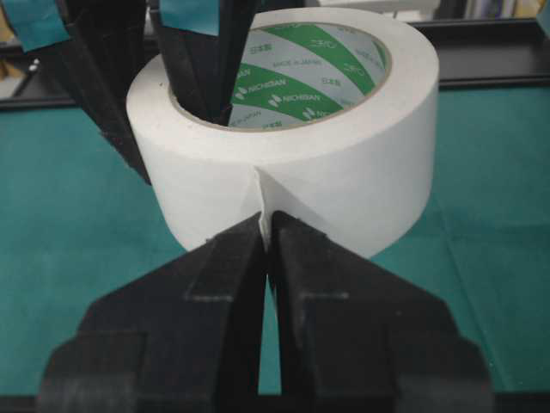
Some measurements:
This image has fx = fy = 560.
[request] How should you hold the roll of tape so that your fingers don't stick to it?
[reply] Grip it by the rim with one finger inside the cardboard core, and avoid touching any exposed adhesive.
[request] Which object, the duct tape at (293, 164) or pixel (58, 186), has more distance to the camera?
[reply] Pixel (58, 186)
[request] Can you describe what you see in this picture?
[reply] A large roll of white tape with a green and white printed core is held up by black gripper fingers over a green surface, with a blurry background behind it.
